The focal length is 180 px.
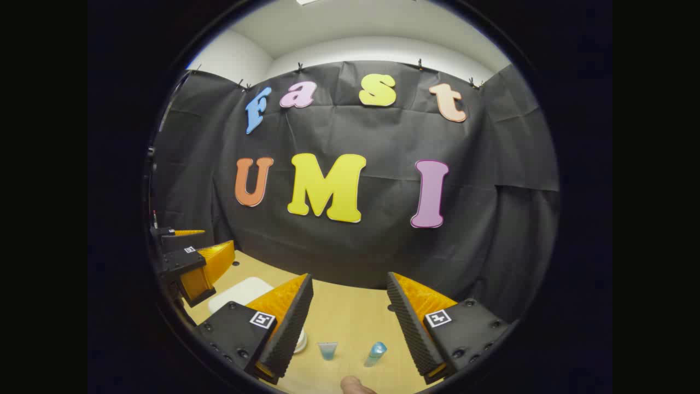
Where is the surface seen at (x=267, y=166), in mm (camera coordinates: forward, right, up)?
(837, -414, 275)

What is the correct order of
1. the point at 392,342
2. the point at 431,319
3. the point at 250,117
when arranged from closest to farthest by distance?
the point at 431,319
the point at 392,342
the point at 250,117

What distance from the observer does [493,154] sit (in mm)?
613

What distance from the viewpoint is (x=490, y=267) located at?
65.8 cm

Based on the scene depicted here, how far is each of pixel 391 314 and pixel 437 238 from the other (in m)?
0.410

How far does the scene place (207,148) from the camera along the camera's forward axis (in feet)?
2.925

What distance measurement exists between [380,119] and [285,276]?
3.180 feet

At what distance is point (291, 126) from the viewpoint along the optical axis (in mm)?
776

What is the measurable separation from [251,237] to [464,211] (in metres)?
1.091

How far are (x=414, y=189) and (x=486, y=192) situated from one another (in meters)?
0.380

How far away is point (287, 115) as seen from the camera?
0.777m

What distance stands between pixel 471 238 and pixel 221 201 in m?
1.430

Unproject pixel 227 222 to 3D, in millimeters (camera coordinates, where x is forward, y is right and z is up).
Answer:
(962, -763, -69)

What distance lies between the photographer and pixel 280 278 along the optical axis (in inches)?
32.15

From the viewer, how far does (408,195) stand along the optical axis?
0.675 metres

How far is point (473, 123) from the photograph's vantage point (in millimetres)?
599

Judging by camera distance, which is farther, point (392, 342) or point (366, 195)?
point (366, 195)

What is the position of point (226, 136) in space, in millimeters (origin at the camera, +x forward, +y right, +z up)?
(927, -836, 605)

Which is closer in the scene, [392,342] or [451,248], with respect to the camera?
[392,342]

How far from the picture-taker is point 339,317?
574mm

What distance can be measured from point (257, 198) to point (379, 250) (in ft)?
2.225

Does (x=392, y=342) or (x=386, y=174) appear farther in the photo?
(x=386, y=174)

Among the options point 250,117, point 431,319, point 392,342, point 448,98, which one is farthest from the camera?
point 250,117
